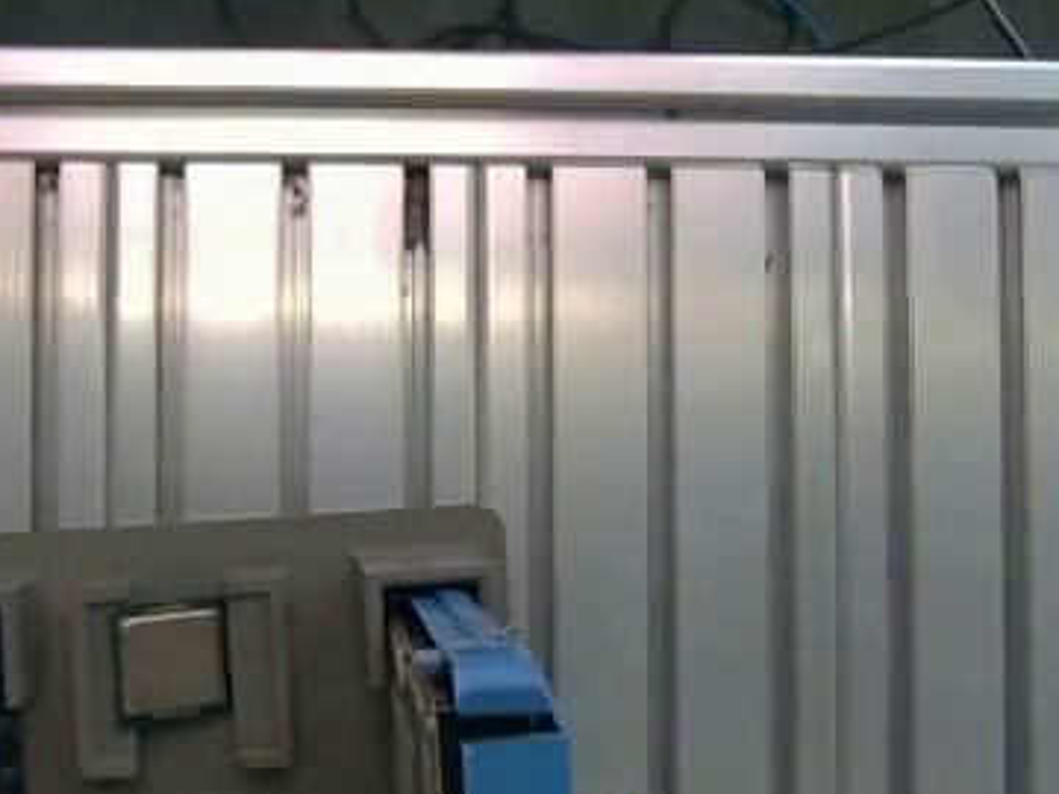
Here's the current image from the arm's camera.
range the disk at [480, 774] to the small square chip at [166, 654] (centimeters):
16.1
width (the small square chip) (centimeters):
3.2
estimated depth of the small square chip (centimeters):
35.6
the disk camera distance (centimeters):
21.7
